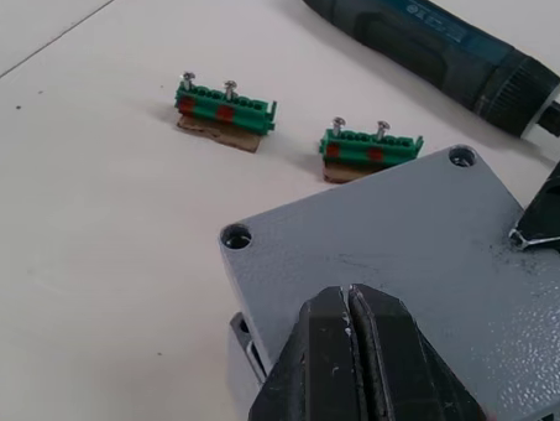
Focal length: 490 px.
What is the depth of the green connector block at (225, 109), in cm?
23.0
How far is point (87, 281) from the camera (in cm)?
18.3
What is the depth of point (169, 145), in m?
0.229
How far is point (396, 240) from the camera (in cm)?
12.2
